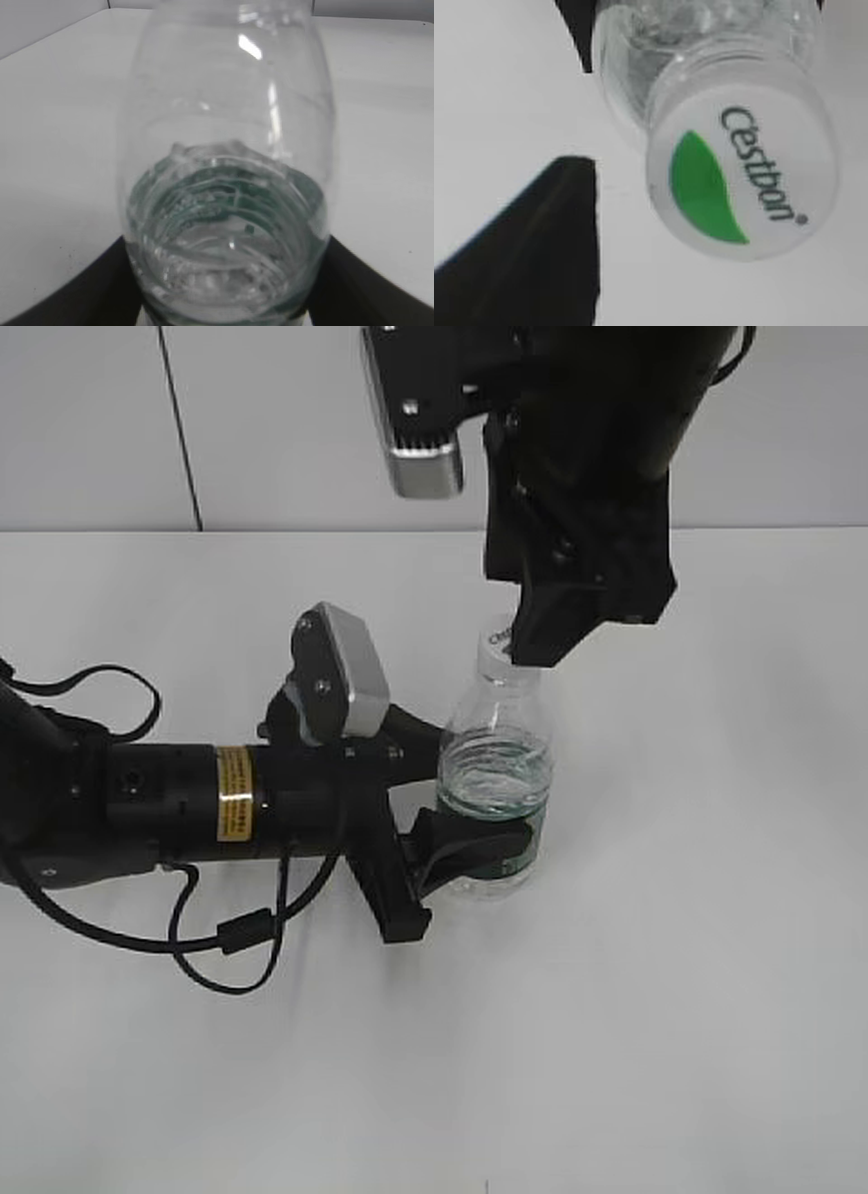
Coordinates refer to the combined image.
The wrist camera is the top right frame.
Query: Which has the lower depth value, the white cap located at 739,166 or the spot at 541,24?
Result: The white cap located at 739,166
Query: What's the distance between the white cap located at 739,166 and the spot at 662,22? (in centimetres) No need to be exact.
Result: 6 centimetres
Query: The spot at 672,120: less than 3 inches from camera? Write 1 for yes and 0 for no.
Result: 0
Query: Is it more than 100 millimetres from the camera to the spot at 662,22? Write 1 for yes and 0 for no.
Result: 1
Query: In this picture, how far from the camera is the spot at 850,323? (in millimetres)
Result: 342 millimetres
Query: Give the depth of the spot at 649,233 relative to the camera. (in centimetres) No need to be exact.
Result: 32 centimetres
